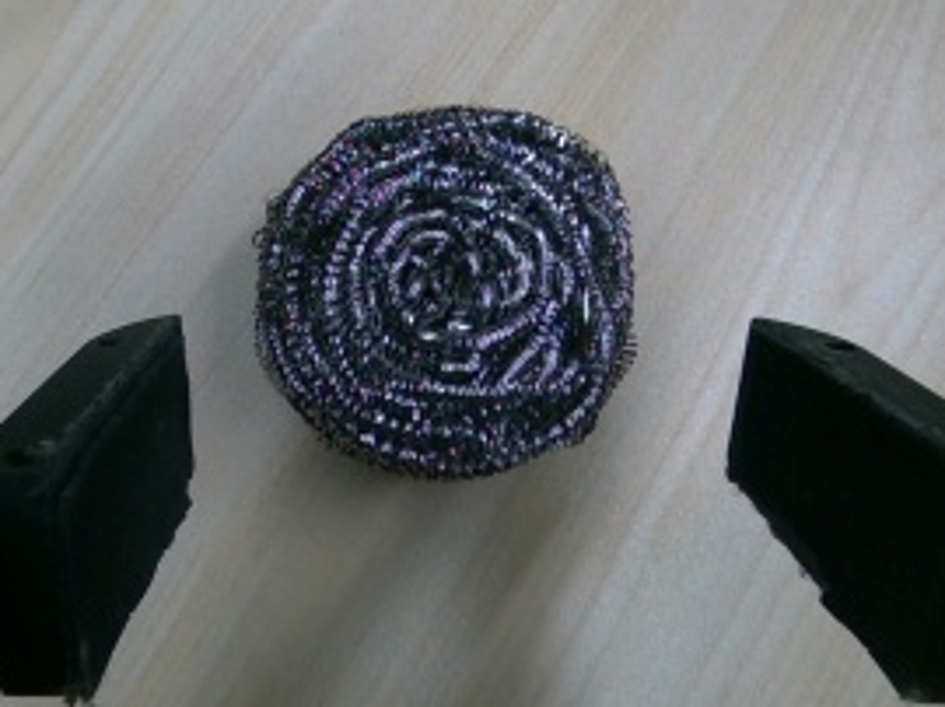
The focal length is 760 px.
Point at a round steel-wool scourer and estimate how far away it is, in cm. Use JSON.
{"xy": [442, 285], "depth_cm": 10.5}
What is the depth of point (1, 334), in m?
0.140
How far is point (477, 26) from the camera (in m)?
0.157
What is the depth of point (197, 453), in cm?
13.8
